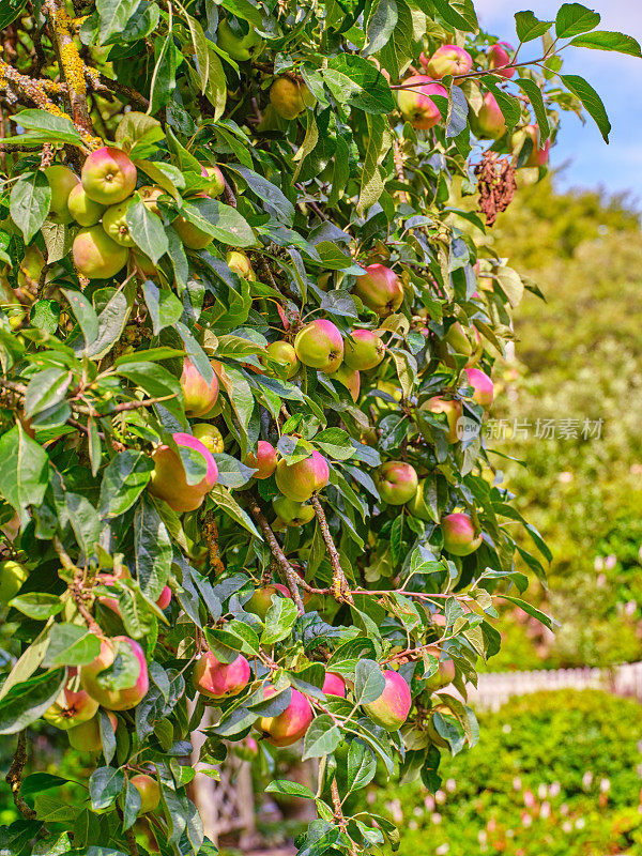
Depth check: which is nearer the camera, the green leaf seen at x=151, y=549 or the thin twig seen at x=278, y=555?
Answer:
the green leaf
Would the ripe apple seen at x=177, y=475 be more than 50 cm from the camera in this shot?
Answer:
yes
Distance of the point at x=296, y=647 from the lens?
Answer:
~108.6 cm
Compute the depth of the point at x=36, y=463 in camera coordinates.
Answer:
~90.1 cm
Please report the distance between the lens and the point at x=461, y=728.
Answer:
~134.2 cm
